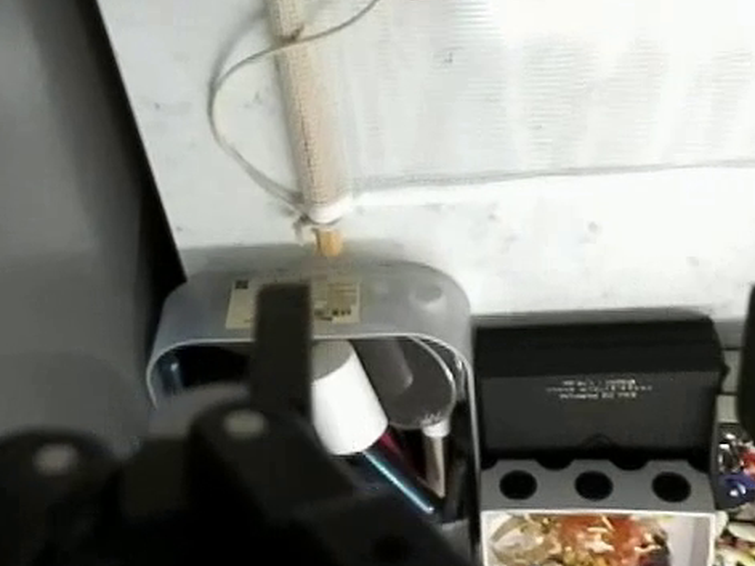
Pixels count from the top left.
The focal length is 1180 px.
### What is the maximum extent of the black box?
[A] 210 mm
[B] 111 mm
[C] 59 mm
[B]

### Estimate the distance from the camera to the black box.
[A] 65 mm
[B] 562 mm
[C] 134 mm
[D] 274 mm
[B]

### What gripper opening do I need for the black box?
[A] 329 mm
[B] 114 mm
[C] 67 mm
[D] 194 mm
[C]

